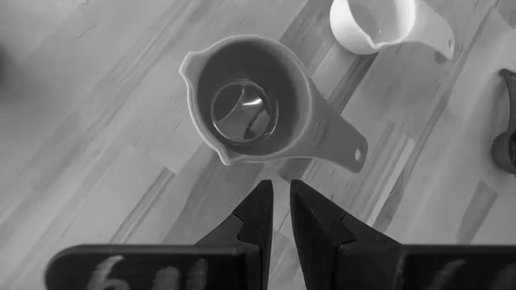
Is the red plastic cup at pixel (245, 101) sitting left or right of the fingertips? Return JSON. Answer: {"answer": "left"}
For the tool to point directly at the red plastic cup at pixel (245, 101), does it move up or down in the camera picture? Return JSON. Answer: {"answer": "up"}
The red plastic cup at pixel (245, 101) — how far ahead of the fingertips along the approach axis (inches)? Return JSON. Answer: {"answer_in": 4.7}
